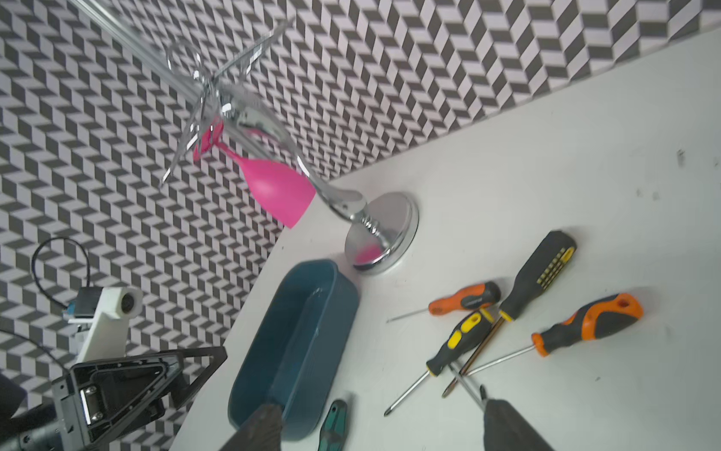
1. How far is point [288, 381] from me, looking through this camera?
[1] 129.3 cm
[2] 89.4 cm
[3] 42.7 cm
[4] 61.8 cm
3
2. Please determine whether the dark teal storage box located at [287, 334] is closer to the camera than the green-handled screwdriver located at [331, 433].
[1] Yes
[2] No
2
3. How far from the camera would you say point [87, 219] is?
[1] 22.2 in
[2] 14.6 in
1
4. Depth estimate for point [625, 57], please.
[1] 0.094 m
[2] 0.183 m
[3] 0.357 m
3
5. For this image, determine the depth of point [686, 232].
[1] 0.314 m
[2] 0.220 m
2
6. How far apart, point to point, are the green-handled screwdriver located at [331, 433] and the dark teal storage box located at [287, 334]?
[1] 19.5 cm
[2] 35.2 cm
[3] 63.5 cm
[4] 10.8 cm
1
